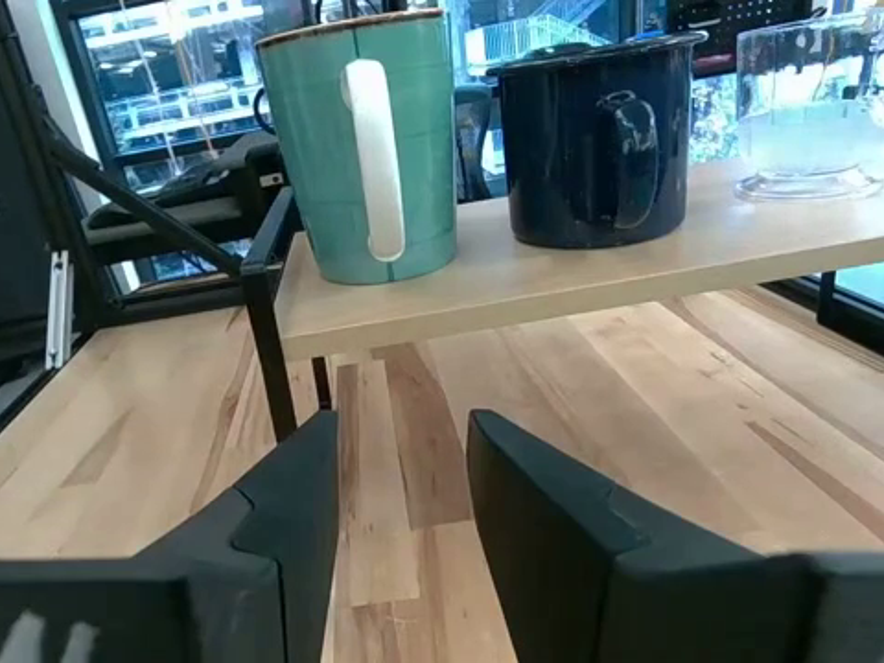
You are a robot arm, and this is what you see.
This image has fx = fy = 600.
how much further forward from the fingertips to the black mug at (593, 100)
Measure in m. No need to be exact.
0.18
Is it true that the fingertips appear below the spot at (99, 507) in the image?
no
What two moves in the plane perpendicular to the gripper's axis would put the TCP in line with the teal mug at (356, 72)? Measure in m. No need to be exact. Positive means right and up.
[-0.01, 0.07]
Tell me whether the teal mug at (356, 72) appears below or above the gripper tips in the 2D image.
above
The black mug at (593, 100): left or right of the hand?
right
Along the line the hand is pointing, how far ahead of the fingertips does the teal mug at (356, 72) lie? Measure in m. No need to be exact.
0.16
